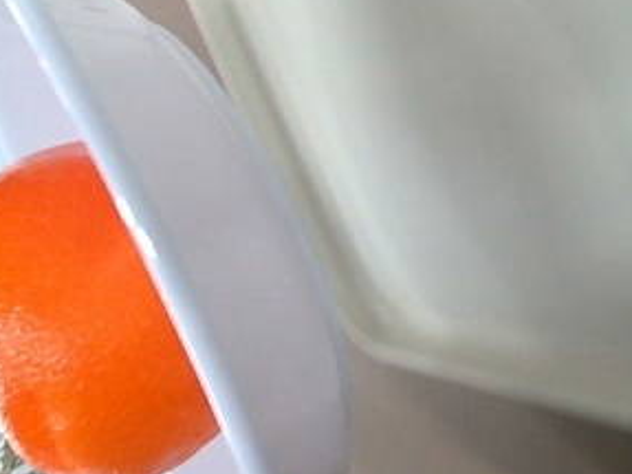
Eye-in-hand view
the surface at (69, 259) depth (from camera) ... 14.5 centimetres
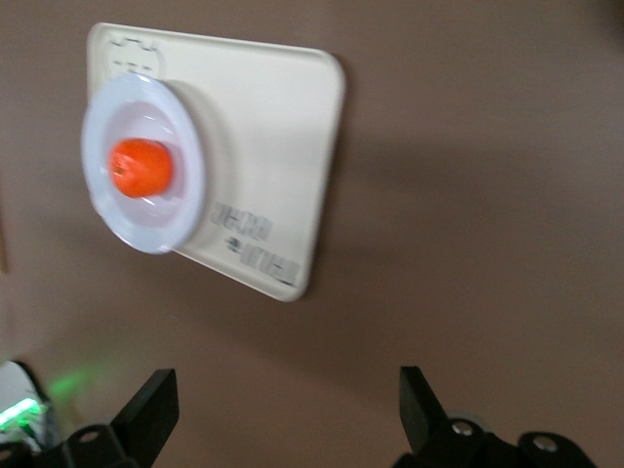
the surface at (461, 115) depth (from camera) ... 31.0 centimetres
